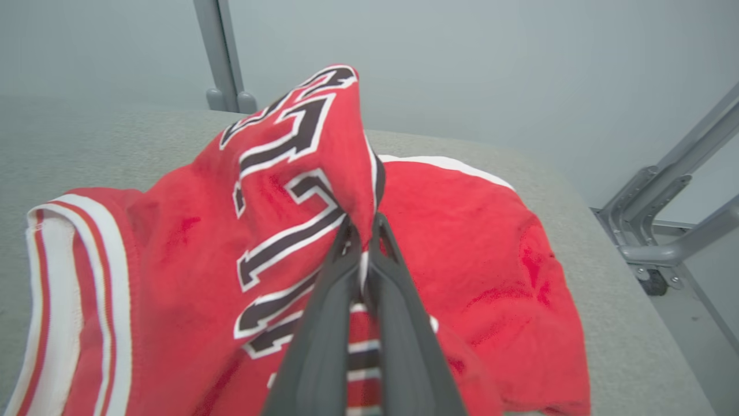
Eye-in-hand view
Of the caster located at (655, 283) and the spot at (546, 399), the lower depth value goes to the spot at (546, 399).
The photo places the spot at (672, 101) at a depth of 548 mm.
The distance from the spot at (672, 101) to the caster located at (655, 283) is 402 mm.
The spot at (582, 190) lies at roughly 721 mm from the camera.
The distance between the camera and the spot at (682, 311) comes out to 597 mm.
Looking through the camera, the spot at (373, 118) is about 644 mm away.
The spot at (582, 190) lies at a distance from the spot at (471, 106) of about 395 mm.
